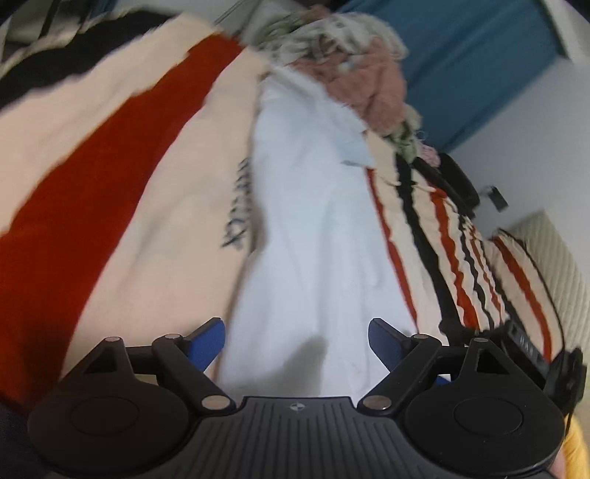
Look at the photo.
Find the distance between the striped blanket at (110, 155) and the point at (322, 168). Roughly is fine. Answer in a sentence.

The straight-line distance between the striped blanket at (110, 155) and the point at (322, 168) is 313 millimeters.

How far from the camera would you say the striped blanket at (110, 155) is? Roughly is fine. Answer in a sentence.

The striped blanket at (110, 155) appears at a camera distance of 195 millimeters.

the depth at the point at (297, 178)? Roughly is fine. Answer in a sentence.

Relative to the camera, the point at (297, 178) sits at a depth of 361 millimeters.

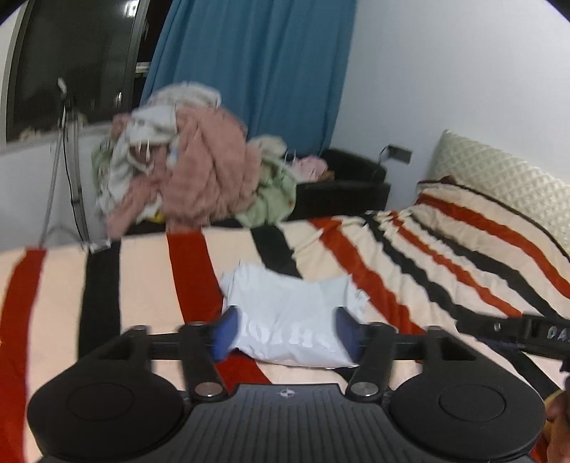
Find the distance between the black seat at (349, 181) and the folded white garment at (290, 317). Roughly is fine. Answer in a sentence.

The straight-line distance between the black seat at (349, 181) and the folded white garment at (290, 317) is 1161 millimeters.

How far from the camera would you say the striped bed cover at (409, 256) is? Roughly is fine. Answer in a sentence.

The striped bed cover at (409, 256) appears at a camera distance of 777 millimeters.

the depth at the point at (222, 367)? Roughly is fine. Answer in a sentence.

Relative to the camera, the point at (222, 367) sits at a depth of 358 millimeters.

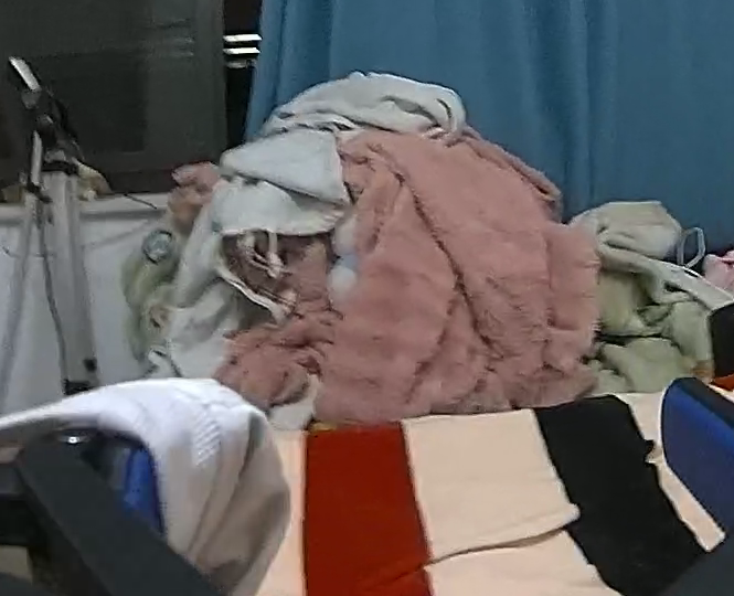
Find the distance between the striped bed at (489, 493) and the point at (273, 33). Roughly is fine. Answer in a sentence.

The straight-line distance between the striped bed at (489, 493) and the point at (273, 33) is 1337 millimeters.

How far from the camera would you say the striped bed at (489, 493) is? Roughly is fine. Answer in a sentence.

The striped bed at (489, 493) appears at a camera distance of 634 millimeters.

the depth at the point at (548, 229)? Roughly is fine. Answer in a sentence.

Relative to the camera, the point at (548, 229) sits at a depth of 1379 millimeters.

